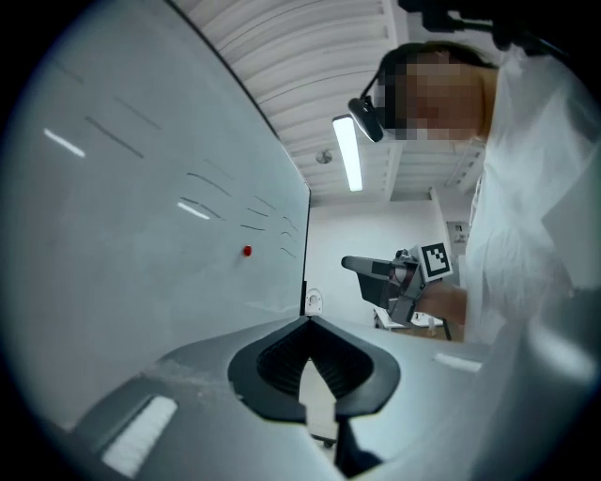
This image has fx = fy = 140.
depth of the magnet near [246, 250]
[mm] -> Maybe 380 millimetres.
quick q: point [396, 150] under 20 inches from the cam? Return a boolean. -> False
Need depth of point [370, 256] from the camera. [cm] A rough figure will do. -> Looks like 235 centimetres.
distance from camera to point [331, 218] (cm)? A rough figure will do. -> The depth is 279 centimetres.
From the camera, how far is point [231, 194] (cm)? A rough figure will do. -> 33 centimetres, roughly.
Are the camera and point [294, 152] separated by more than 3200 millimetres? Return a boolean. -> False
